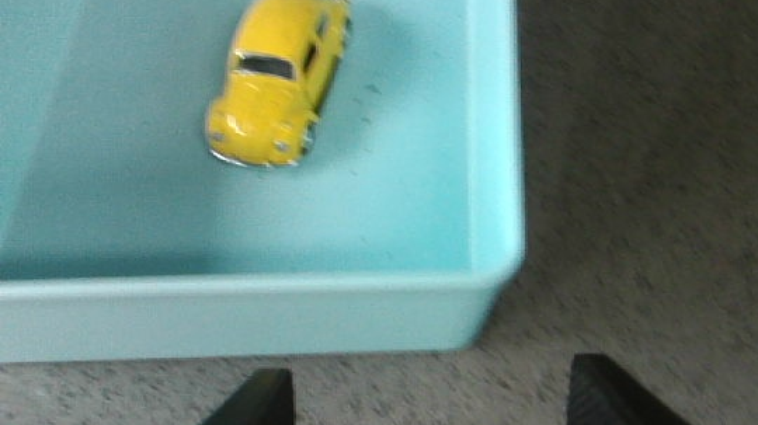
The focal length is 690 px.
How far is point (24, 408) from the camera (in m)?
0.289
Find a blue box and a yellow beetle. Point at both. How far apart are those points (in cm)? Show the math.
Blue box: pixel (145, 247), depth ≈ 31.8 cm
Yellow beetle: pixel (285, 54), depth ≈ 32.0 cm
Gap in the image plane ≈ 11.0 cm
Depth gap = 32.0 − 31.8 = 0.2 cm
Distance = √(gap in the image plane² + depth gap²) = √(11.0² + 0.2²) = 11.0 cm
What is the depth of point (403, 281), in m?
0.203
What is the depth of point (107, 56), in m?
0.368
